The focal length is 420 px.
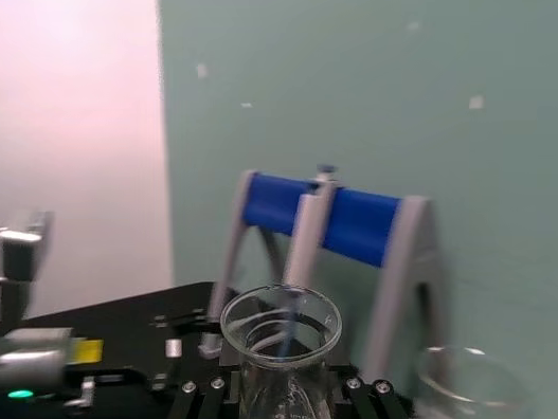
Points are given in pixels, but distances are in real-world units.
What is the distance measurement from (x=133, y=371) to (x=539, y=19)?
1.530ft

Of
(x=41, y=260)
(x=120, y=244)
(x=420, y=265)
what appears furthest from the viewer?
(x=120, y=244)

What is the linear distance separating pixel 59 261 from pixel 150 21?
0.627 meters

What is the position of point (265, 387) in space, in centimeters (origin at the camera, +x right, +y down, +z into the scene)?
(-0.5, 6.0, 13.9)

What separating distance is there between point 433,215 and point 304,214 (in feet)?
0.430

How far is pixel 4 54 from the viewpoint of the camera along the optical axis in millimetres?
862

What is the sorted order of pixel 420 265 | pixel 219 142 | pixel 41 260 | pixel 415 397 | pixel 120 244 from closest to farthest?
pixel 41 260, pixel 420 265, pixel 415 397, pixel 219 142, pixel 120 244

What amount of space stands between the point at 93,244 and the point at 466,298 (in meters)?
0.887

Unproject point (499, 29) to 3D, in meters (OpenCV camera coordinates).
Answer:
(0.203, -0.166, 0.392)

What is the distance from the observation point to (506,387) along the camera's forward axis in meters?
0.377

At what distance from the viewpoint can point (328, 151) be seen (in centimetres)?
59.5

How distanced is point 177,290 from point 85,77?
21.31 inches

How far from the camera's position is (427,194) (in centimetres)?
47.4

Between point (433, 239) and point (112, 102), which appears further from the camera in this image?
point (112, 102)

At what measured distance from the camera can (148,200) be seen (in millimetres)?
1084

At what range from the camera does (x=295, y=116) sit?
646 mm

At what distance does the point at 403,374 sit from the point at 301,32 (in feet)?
1.614

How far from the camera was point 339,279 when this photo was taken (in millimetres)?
611

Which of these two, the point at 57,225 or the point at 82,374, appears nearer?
the point at 82,374

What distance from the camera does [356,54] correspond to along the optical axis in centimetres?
53.4

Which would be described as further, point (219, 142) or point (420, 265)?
point (219, 142)

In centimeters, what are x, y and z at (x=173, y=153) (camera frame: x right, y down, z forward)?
(-27.0, -14.1, 105.6)

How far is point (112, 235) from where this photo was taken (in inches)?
41.46
